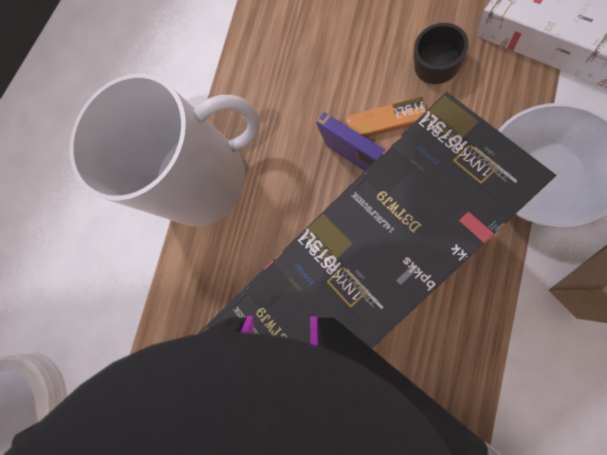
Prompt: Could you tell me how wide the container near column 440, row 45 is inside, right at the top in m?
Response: 0.033 m

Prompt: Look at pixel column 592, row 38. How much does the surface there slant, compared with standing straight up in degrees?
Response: 90°

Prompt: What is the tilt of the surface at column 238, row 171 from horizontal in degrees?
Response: 89°

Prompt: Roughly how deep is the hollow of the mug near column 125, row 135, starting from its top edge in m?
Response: 0.090 m

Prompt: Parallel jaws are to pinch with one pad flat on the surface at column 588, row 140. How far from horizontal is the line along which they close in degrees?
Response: 33°

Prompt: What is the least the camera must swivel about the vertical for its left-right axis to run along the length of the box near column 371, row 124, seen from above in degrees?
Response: 9°

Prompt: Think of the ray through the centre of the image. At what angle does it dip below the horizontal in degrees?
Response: 73°

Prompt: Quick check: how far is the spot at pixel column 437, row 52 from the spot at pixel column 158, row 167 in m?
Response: 0.260 m

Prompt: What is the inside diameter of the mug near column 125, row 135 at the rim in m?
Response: 0.082 m

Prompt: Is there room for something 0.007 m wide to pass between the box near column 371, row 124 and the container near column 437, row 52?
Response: yes

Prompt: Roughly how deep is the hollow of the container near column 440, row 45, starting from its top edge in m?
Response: 0.018 m

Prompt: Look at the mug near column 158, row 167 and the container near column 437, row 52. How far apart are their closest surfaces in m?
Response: 0.129 m

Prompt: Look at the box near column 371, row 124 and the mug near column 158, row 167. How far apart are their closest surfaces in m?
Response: 0.071 m

